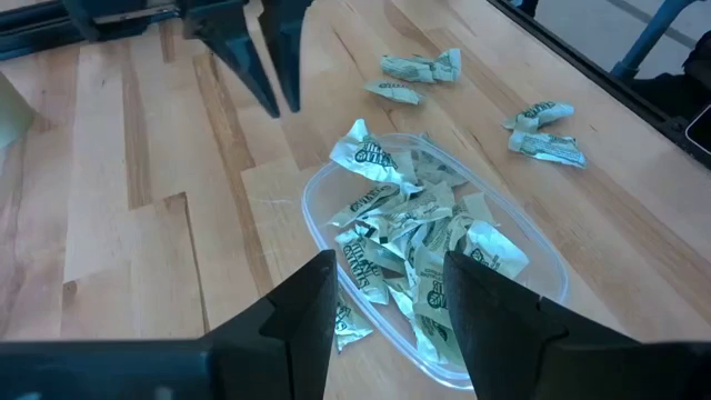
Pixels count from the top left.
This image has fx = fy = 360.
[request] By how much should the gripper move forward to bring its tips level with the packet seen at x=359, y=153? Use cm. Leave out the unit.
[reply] 11.8
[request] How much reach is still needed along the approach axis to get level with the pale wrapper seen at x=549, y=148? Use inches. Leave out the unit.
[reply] 6.7
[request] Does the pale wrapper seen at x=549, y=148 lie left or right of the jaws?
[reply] right
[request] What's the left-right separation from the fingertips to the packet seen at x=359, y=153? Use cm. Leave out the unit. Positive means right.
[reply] -1.0
